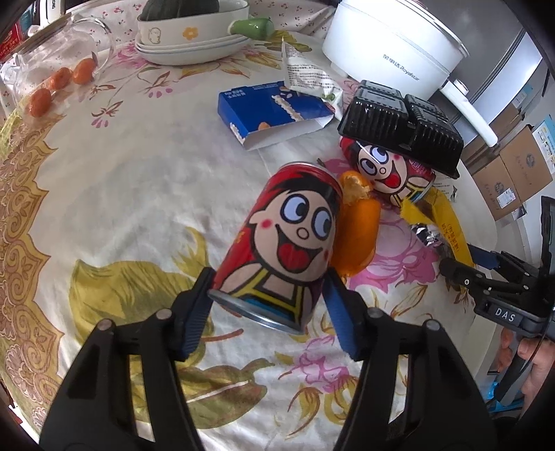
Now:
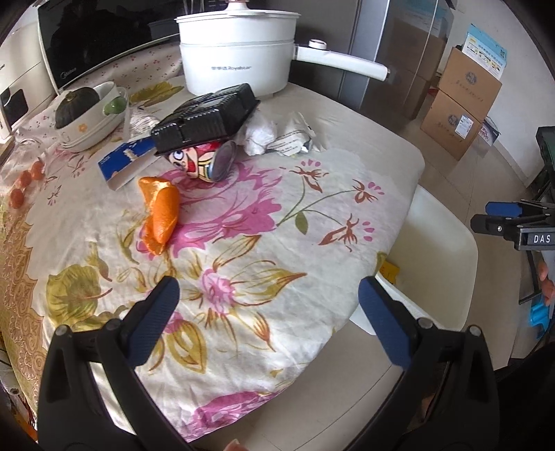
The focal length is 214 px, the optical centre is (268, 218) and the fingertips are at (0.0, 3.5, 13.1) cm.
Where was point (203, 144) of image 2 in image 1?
[419, 163]
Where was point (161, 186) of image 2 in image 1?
[365, 192]
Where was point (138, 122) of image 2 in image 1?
[304, 69]
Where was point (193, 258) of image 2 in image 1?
[372, 300]
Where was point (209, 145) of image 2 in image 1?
[424, 169]
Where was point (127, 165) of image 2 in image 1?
[286, 123]
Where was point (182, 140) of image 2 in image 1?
[400, 143]
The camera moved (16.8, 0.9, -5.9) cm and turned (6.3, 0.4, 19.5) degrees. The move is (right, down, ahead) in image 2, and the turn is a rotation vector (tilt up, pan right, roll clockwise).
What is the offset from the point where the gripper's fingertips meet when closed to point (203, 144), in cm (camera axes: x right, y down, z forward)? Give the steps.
Same point in image 1: (419, 163)
Lens distortion: too large to triangulate
Estimated depth ≈ 19.9 cm
Right of the camera ≈ -6.5 cm
Down from the camera ≈ -7.5 cm
Offset = (right, down, depth) - fingertips = (-6.5, -7.5, 19.9) - (0.0, 3.5, 13.1) = (-6.5, -11.0, 6.8) cm
Between the fingers? no
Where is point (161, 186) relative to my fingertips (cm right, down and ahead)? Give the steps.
Same point in image 1: (365, 192)
Lens distortion: too large to triangulate
Estimated depth ≈ 19.5 cm
Right of the camera ≈ -10.8 cm
Down from the camera ≈ -3.2 cm
Offset = (right, down, depth) - fingertips = (-10.8, -3.2, 19.5) - (0.0, 3.5, 13.1) = (-10.8, -6.7, 6.4) cm
Between the fingers? no
